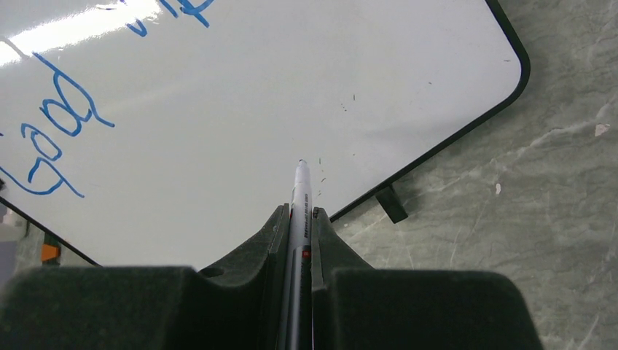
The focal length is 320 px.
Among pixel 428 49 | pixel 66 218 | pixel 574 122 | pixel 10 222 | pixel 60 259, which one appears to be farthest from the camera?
pixel 10 222

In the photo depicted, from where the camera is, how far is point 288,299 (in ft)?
0.303

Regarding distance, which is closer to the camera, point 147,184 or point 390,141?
point 390,141

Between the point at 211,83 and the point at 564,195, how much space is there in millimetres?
266

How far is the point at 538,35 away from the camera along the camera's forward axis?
239mm

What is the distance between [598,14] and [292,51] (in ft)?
0.719

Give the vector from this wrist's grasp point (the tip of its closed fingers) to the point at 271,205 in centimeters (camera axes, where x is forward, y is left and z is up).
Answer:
(12.2, 3.1, -0.8)

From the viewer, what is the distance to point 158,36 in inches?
8.89

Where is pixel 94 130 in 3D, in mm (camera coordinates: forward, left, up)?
(256, 180, 35)

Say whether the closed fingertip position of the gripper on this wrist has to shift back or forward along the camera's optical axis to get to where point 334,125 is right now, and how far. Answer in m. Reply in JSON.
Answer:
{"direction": "forward", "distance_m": 0.085}

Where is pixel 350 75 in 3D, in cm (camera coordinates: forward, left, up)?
(21.5, -2.5, 6.7)

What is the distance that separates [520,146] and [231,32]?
22.8cm

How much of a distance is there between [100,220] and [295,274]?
281 mm

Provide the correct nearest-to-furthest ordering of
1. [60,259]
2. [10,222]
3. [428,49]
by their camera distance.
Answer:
1. [428,49]
2. [60,259]
3. [10,222]

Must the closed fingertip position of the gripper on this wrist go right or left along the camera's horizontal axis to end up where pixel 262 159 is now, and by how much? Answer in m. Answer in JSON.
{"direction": "left", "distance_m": 0.036}

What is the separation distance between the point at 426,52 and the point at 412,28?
0.018 metres

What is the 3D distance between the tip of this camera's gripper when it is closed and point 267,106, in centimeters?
11.4

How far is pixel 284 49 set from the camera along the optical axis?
21.6 cm

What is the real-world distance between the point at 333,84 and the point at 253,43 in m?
0.063

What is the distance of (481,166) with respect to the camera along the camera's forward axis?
248 mm

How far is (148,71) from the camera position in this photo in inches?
9.27

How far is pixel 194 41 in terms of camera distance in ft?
0.736

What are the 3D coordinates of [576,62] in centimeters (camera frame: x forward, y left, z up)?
(22.6, -18.9, 8.0)

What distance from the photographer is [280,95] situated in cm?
23.0

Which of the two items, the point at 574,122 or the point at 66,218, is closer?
the point at 574,122

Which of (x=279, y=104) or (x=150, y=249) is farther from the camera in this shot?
(x=150, y=249)

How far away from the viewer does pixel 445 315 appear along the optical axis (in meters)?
0.032
